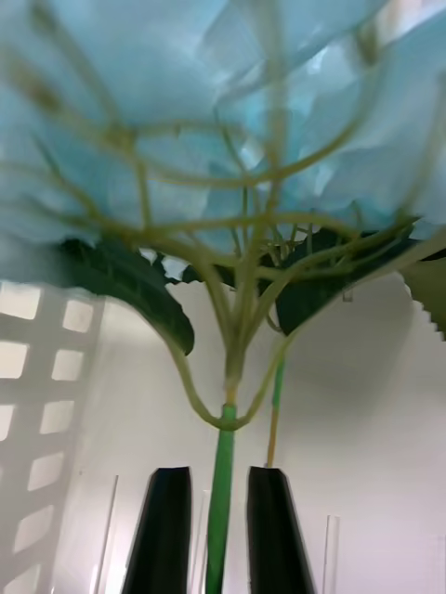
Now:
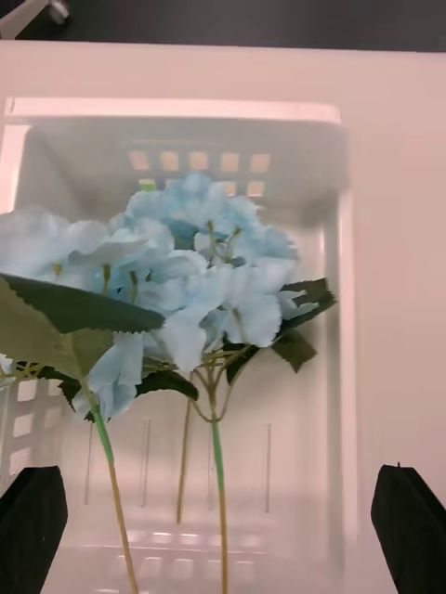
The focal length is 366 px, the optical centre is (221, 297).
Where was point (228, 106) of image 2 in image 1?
out of view
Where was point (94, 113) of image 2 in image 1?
out of view
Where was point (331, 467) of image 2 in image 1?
out of view
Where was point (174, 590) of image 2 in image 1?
out of view
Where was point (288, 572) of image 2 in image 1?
out of view
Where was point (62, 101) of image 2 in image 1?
out of view
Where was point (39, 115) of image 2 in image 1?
out of view
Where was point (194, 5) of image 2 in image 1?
out of view
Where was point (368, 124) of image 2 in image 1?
out of view
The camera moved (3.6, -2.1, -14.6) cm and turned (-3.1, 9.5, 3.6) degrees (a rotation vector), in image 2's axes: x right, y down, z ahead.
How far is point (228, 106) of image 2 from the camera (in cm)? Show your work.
Match in image 1: out of view, so can't triangulate
Depth ≈ 25.7 cm
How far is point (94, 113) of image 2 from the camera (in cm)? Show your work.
Match in image 1: out of view, so can't triangulate
Depth ≈ 25.3 cm
